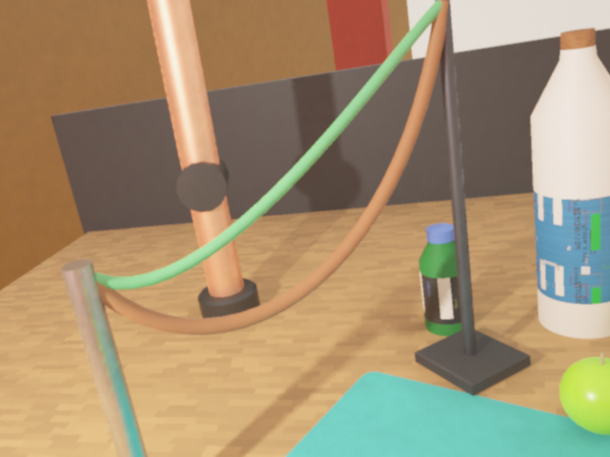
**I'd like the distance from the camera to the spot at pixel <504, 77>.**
Approx. 107.2 centimeters

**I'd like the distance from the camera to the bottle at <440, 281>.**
Approx. 67.6 centimeters

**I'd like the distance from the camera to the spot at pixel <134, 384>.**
Approx. 69.6 centimeters

